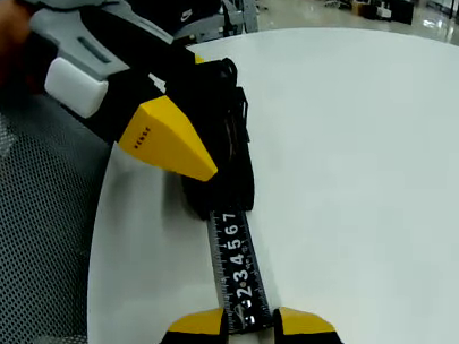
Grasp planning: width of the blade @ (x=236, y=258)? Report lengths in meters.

roughly 0.024 m

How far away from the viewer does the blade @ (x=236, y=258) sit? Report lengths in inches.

roughly 5.3 in

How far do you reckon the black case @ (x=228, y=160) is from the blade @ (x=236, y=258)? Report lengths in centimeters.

roughly 5.7 cm

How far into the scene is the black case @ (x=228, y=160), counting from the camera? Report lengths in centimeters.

roughly 13.5 cm

